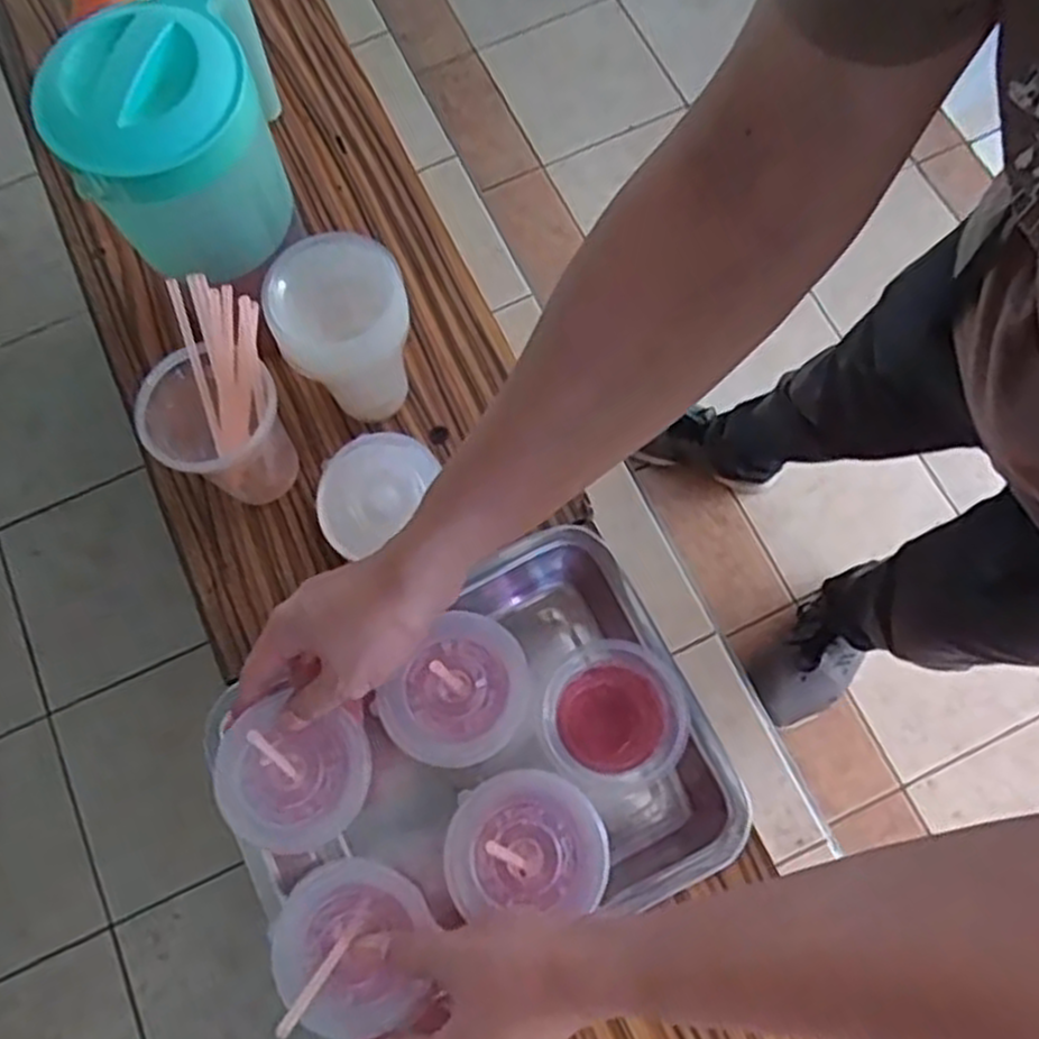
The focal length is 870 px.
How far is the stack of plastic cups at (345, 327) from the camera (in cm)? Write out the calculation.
Opposite edges: (354, 232), (355, 419)
Real span ≈ 13.3 cm
Apparent span = √((355 - 354)² + (419 - 232)²) = 187 px
Distance from the camera = focal length · real span / apparent span = 870 · 13.3 / 187 = 61.9 cm
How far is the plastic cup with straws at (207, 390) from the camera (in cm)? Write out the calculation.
Opposite edges: (194, 275), (254, 506)
Real span ≈ 16.3 cm
Apparent span = √((254 - 194)² + (506 - 275)²) = 239 px
Distance from the camera = focal length · real span / apparent span = 870 · 16.3 / 239 = 59.3 cm
